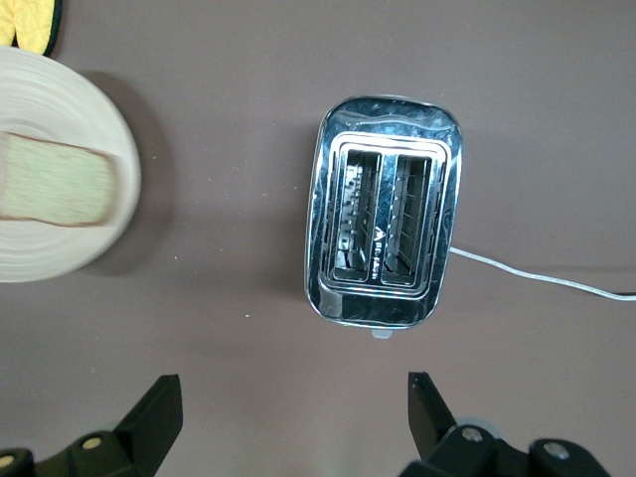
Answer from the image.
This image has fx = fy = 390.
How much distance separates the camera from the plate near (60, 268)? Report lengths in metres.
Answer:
about 0.582 meters
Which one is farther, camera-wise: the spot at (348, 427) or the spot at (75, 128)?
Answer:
the spot at (348, 427)
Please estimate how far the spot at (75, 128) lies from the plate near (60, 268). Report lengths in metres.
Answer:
about 0.212 meters
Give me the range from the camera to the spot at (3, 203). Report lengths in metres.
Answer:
about 0.560 meters
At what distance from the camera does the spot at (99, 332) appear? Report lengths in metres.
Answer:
about 0.630 meters
